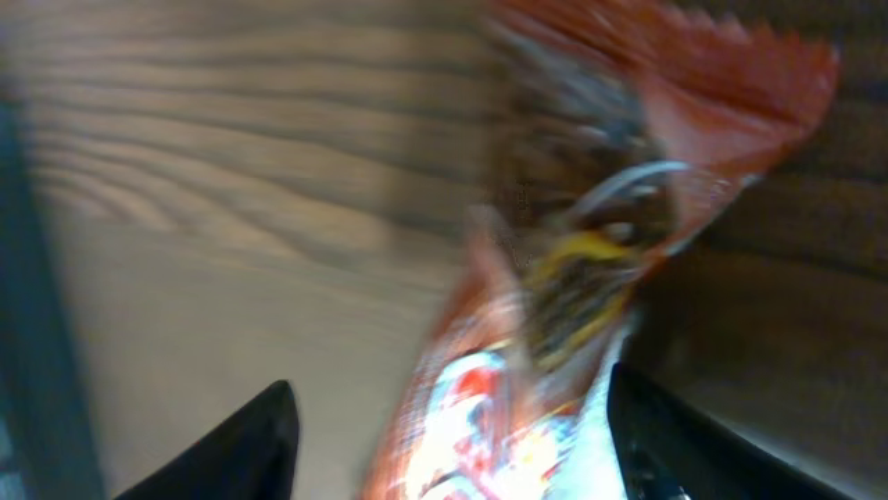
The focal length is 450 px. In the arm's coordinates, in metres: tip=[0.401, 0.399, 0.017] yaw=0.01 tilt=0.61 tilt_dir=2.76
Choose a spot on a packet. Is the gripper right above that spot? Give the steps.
Packet: at (661, 102)
Spot straight below the gripper: (454, 400)
Gap right in the picture ~ 0.035 m
Gap up in the picture ~ 0.063 m
Picture right, in the arm's axes = (cos(yaw), sin(yaw)) = (cos(0.01), sin(0.01)) = (1.000, 0.010)
Picture up, in the arm's axes = (-sin(yaw), cos(yaw)) = (-0.010, 1.000)
Move = gap right * picture right + gap up * picture up = 0.035 * (1.000, 0.010) + 0.063 * (-0.010, 1.000) = (0.034, 0.063) m
Goal = tip + move = (0.401, 0.399) + (0.034, 0.063) = (0.435, 0.462) m
Length of the move = sqrt(0.034**2 + 0.063**2) = 0.072 m
Lined up (within 0.02 m)? 0.072 >= 0.02, so no
